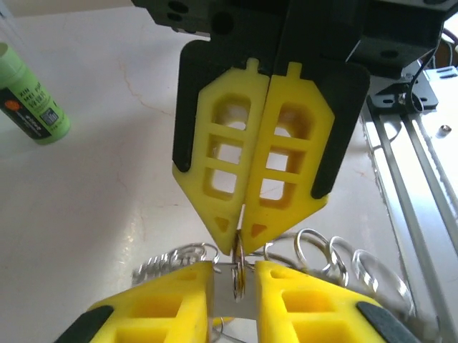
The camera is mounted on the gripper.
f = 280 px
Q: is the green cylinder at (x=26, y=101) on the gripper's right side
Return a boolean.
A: false
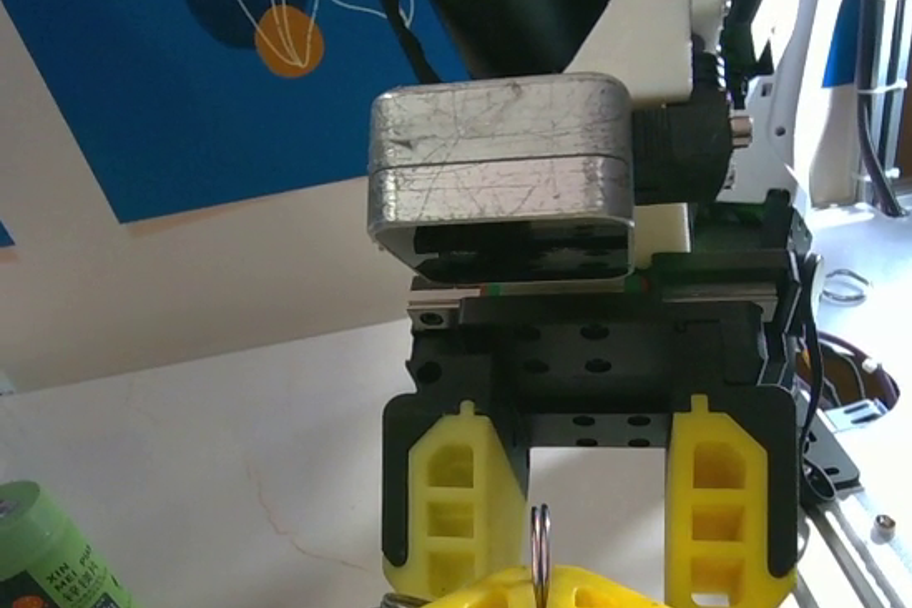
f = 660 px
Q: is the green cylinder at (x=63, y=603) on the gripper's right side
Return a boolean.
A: false
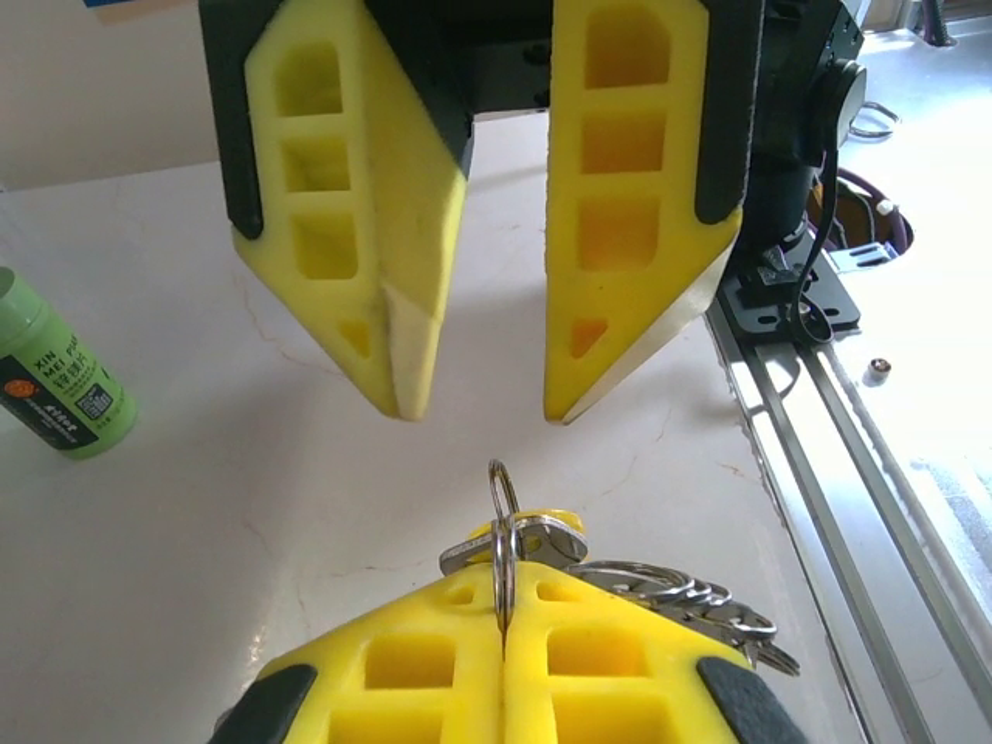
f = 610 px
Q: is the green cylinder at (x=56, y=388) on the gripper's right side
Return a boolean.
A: false
